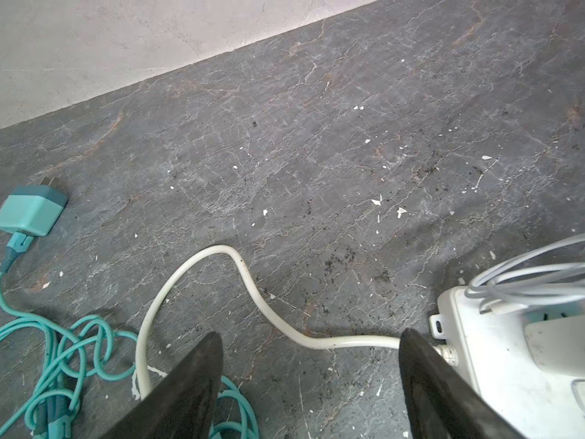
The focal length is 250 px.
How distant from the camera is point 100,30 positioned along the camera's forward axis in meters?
0.353

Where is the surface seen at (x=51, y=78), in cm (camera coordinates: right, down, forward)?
(-34.8, -19.2, 37.6)

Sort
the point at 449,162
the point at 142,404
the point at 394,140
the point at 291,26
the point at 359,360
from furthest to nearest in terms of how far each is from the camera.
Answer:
1. the point at 291,26
2. the point at 394,140
3. the point at 449,162
4. the point at 359,360
5. the point at 142,404

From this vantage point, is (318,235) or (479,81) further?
(479,81)

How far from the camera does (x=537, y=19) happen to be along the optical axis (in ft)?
1.059

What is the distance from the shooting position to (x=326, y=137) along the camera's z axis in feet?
0.932

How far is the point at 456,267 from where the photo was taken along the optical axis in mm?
198

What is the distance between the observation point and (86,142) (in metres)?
0.343

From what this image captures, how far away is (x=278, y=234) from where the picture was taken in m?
0.239

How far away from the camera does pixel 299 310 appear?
20.6 centimetres

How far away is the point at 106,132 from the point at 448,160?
427mm

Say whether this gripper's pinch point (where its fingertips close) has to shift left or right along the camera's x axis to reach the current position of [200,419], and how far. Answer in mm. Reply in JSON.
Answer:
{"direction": "left", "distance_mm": 37}

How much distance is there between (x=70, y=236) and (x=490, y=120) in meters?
0.473

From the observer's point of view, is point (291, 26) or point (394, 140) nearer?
point (394, 140)

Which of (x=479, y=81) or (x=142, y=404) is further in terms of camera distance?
(x=479, y=81)

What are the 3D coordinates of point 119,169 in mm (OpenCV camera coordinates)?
(-207, -58, 312)

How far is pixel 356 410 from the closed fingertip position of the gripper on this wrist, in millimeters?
112

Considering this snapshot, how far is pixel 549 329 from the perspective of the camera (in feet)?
0.424

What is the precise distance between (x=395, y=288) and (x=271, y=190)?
0.150m

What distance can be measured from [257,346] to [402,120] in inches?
10.56

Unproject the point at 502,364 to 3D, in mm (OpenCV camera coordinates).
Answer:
(129, 84, 145)

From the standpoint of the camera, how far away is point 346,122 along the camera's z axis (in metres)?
0.290

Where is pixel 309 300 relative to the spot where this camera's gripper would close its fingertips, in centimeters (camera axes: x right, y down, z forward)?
(0.8, 1.6, 11.1)

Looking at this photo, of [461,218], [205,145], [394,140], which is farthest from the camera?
[205,145]

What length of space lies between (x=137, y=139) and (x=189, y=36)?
18.4cm

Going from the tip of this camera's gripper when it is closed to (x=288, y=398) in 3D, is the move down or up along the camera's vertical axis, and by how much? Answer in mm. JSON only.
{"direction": "down", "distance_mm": 73}

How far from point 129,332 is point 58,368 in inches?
2.01
